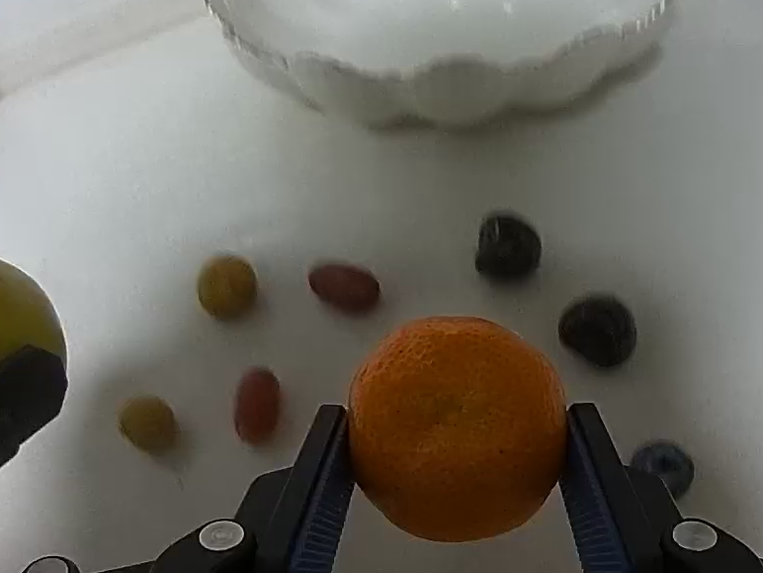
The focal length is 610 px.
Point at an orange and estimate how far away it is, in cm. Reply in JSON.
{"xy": [456, 408], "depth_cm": 10.3}
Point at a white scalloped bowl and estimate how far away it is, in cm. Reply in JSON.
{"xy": [439, 2], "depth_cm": 40.6}
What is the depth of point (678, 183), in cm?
28.3
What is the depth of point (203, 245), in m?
0.284
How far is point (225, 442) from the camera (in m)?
0.217
